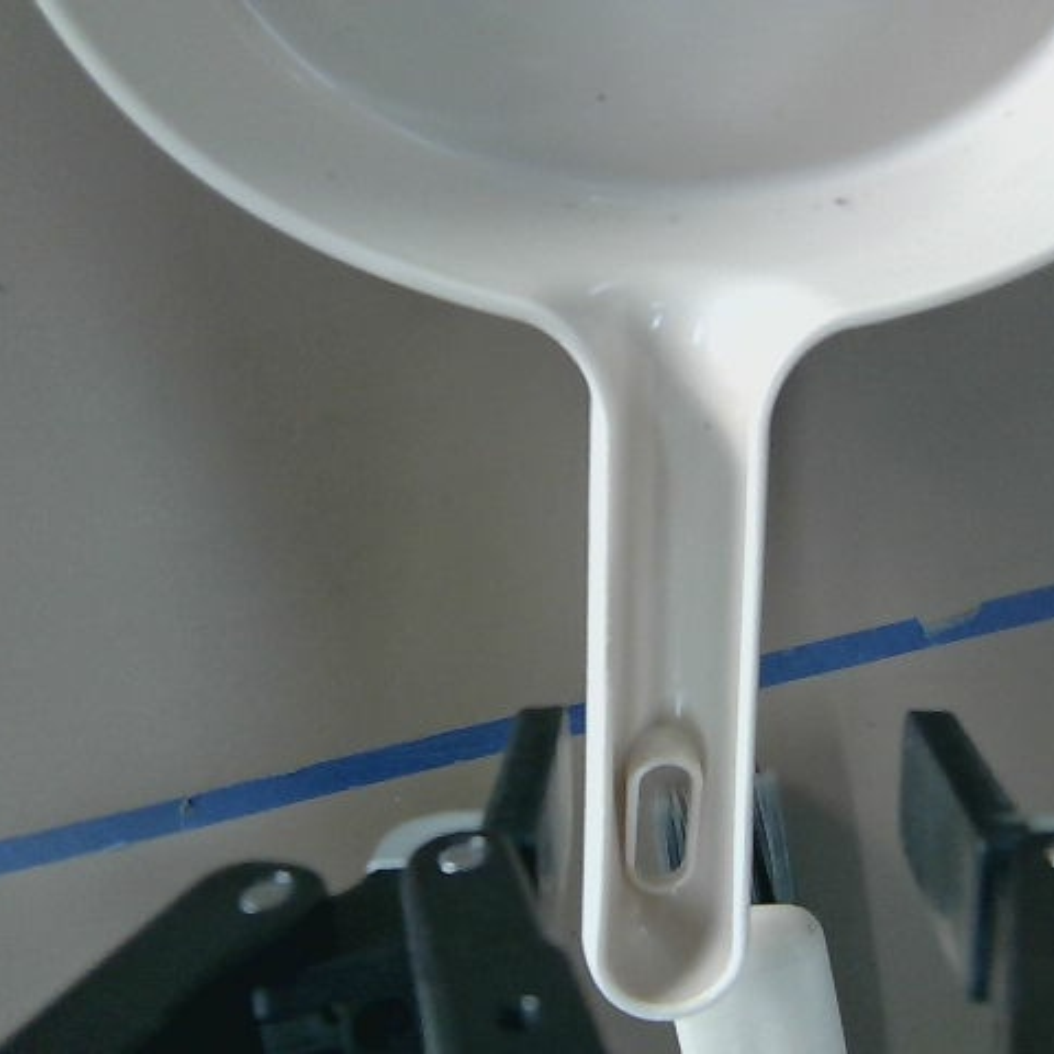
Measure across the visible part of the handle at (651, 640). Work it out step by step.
Actual size ≈ 12.5 cm
Endpoints: (607, 992), (695, 293)
Size in pixels = √((695 − 607)² + (992 − 293)²) = 705 px
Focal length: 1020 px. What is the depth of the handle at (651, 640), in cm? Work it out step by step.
Distance = focal length × actual size / size in pixels = 1020 × 12.5 / 705 = 18.1 cm
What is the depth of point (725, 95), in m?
0.21
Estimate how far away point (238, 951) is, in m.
0.09
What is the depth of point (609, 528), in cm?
18.1
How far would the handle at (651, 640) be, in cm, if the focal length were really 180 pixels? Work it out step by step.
Distance = focal length × actual size / size in pixels = 180 × 12.5 / 705 = 3.2 cm
